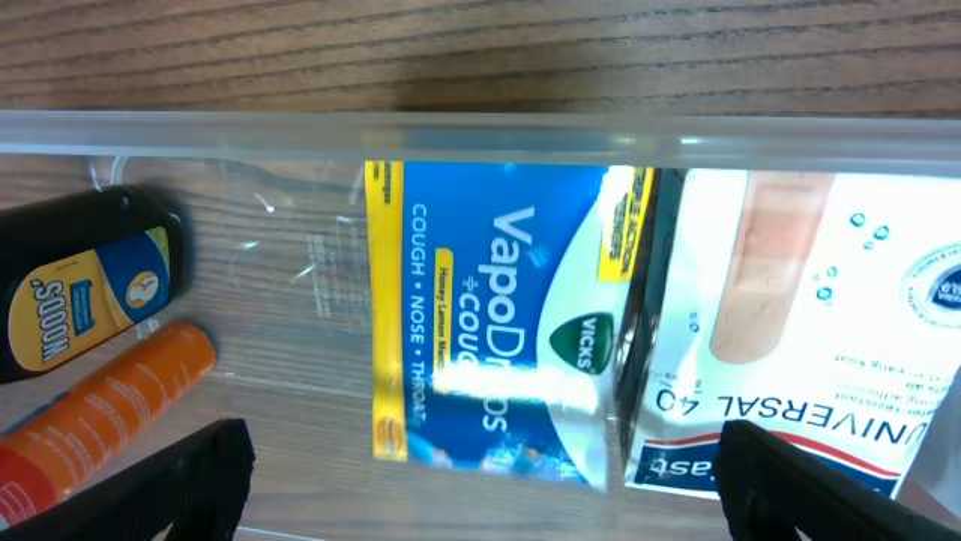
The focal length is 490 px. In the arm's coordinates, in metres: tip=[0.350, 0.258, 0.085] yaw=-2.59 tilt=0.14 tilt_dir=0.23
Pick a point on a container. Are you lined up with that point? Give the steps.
Container: at (262, 172)
Going straight down, the gripper lands at: (500, 319)
Error right in the picture ≈ -0.093 m
Error up in the picture ≈ 0.034 m
Picture right, in the arm's axes = (cos(yaw), sin(yaw)) = (cos(-2.59), sin(-2.59)) = (-0.852, -0.524)
Picture up, in the arm's axes = (-sin(yaw), cos(yaw)) = (0.524, -0.852)
Move = error right · picture right + error up · picture up = -0.093 · (-0.852, -0.524) + 0.034 · (0.524, -0.852) = (0.097, 0.020) m
Goal = tip + move = (0.350, 0.258) + (0.097, 0.020) = (0.447, 0.278) m
Length of the move = √(0.097² + 0.020²) = 0.099 m
Lined up (within 0.02 m)? 0.099 ≥ 0.02, so no
